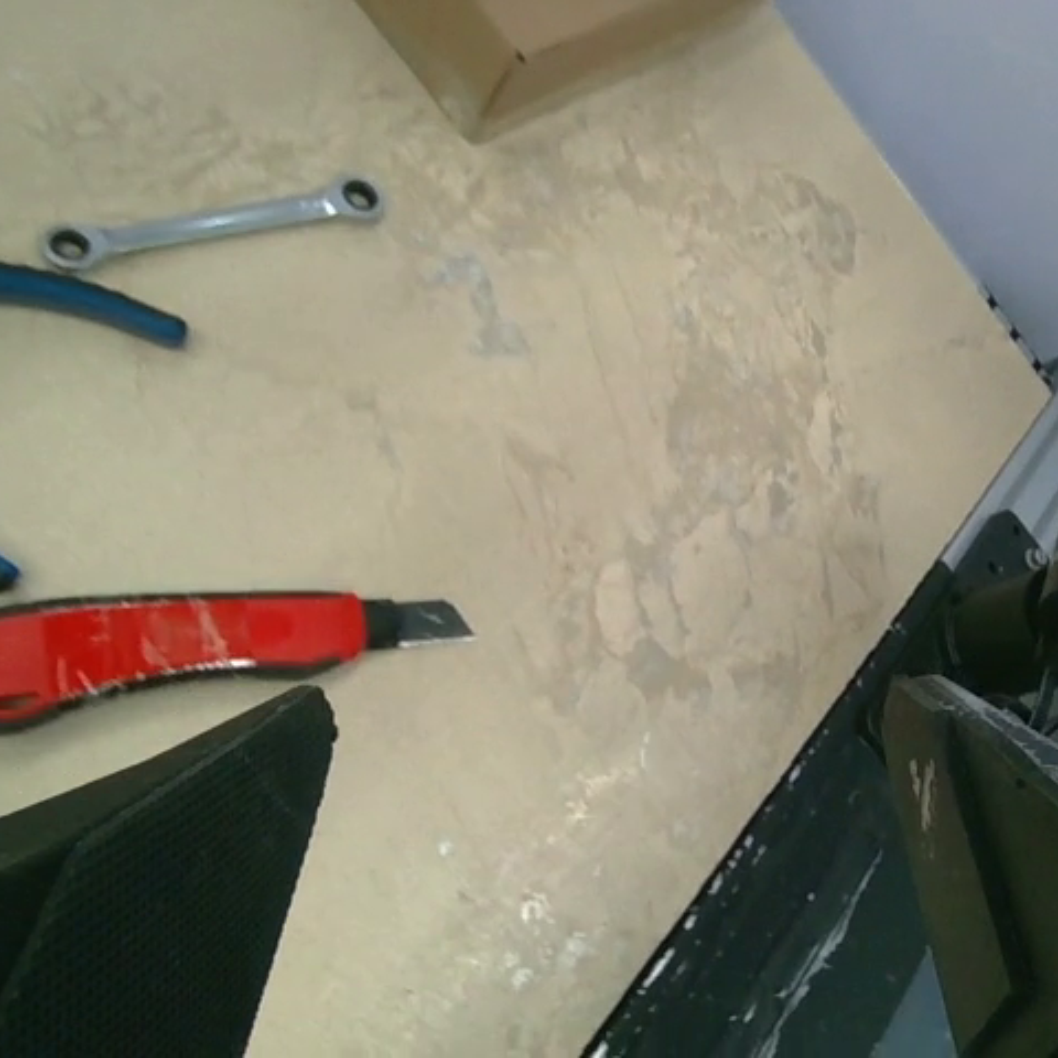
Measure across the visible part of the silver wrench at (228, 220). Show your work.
Actual size ≈ 13.8 cm
Edge pixels: (42, 252), (379, 195)
Apparent size = √((379 - 42)² + (252 - 195)²) = 342 px
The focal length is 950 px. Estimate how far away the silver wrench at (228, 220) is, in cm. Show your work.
Distance from the camera = focal length · actual size / apparent size = 950 · 13.8 / 342 = 38.3 cm
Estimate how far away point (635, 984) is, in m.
0.390
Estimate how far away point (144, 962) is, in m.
0.094
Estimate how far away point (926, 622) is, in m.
0.535
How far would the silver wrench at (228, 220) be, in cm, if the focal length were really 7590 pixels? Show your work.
Distance from the camera = focal length · actual size / apparent size = 7590 · 13.8 / 342 = 306.3 cm
